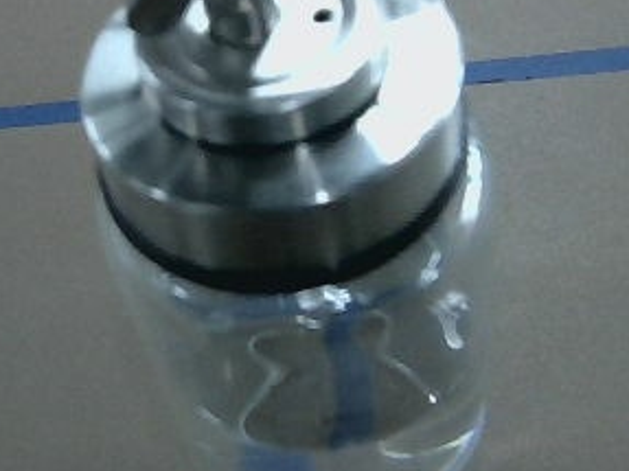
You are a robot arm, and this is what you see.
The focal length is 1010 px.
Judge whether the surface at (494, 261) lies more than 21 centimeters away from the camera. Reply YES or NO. YES
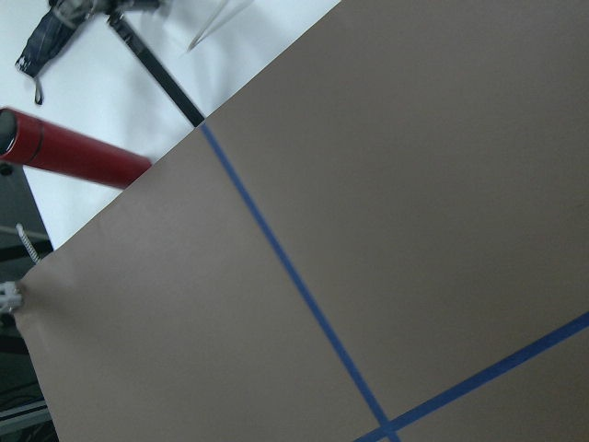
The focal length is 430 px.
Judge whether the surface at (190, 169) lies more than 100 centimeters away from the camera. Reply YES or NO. NO
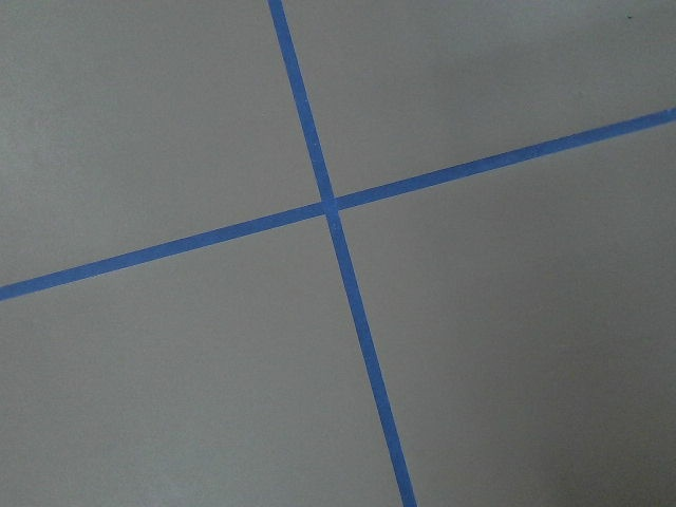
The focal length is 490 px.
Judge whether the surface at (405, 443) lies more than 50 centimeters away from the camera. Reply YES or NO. NO
